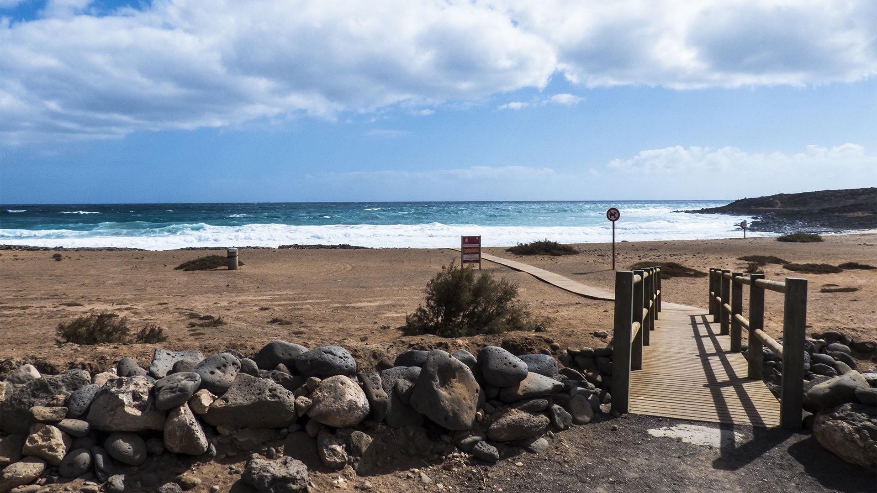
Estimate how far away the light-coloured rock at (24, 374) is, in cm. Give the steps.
Endpoints: (4, 381), (35, 367)
Real span ≈ 25.4 cm
Apparent span = √((35 − 4)² + (381 − 367)²) = 34 px
Focal length ≈ 520 px
Distance = focal length × real span / apparent span = 520 × 25.4 / 34 = 388.5 cm
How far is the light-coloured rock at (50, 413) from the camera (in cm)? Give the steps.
Endpoints: (29, 409), (67, 411)
Real span ≈ 26.8 cm
Apparent span = √((67 − 29)² + (411 − 409)²) = 38 px
Distance = focal length × real span / apparent span = 520 × 26.8 / 38 = 366.7 cm
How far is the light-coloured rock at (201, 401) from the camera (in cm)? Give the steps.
Endpoints: (208, 391), (194, 412)
Real span ≈ 19.4 cm
Apparent span = √((208 − 194)² + (412 − 391)²) = 25 px
Distance = focal length × real span / apparent span = 520 × 19.4 / 25 = 403.5 cm
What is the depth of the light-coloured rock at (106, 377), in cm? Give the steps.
Endpoints: (92, 383), (115, 369)
Real span ≈ 21.4 cm
Apparent span = √((115 − 92)² + (383 − 369)²) = 27 px
Distance = focal length × real span / apparent span = 520 × 21.4 / 27 = 412.1 cm
